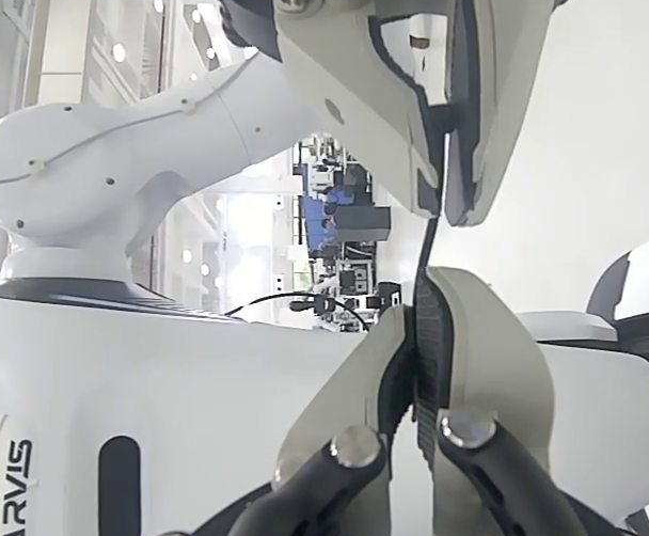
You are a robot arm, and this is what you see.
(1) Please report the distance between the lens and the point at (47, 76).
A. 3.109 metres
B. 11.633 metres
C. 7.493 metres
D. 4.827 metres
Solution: D
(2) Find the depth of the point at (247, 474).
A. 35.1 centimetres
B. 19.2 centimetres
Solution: A
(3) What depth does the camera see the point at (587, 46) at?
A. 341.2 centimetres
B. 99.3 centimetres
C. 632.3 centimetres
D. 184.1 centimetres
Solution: D
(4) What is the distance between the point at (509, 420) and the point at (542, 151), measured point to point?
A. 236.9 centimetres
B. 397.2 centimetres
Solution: A
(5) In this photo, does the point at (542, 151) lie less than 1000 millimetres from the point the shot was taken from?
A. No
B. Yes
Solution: A
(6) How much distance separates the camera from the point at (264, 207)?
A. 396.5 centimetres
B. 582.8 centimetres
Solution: B
